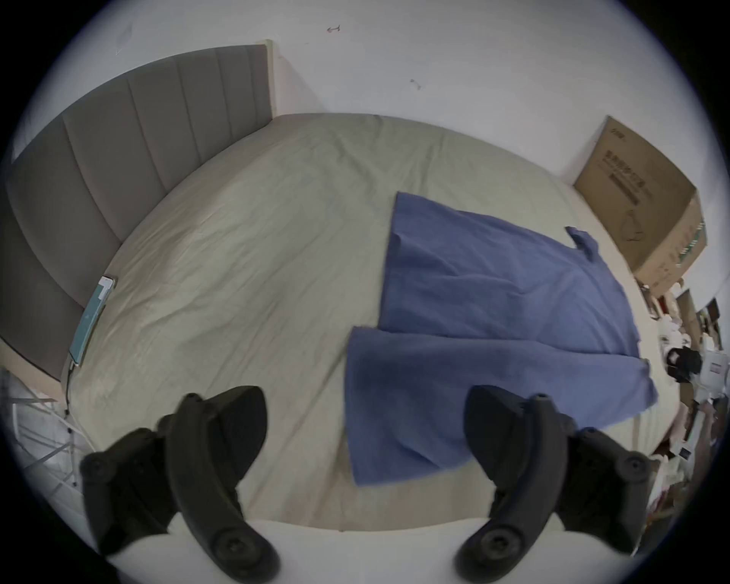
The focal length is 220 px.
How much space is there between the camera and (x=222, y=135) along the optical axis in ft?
1.454

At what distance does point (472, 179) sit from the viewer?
1.321 feet

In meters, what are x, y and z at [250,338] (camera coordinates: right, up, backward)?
(-0.110, -0.044, -0.186)

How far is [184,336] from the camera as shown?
0.177 m

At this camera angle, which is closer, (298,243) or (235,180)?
(298,243)

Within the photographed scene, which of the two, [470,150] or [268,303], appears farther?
[470,150]

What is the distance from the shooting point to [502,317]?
22.0cm

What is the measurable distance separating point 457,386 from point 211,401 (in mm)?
184

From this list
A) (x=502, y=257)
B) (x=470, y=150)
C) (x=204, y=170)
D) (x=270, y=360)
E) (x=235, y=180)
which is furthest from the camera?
(x=470, y=150)

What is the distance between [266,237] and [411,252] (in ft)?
0.604

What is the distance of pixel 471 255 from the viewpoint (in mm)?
262

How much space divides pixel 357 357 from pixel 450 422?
10.0 cm

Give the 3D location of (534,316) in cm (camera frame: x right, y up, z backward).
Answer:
(21.9, -3.0, -22.5)

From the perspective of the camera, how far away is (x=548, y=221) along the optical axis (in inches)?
14.44

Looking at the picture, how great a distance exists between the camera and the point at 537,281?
0.258 m

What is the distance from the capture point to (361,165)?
1.239 feet

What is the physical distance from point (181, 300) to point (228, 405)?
0.725 feet

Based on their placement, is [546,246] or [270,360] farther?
[546,246]

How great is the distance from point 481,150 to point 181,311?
88.0cm

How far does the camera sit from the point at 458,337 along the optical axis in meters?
0.200

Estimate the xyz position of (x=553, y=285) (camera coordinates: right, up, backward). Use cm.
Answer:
(29.8, 1.2, -25.9)

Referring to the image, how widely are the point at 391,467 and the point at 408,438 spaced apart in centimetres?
2.7

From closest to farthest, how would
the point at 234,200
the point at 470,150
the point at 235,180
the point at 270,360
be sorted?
1. the point at 270,360
2. the point at 234,200
3. the point at 235,180
4. the point at 470,150
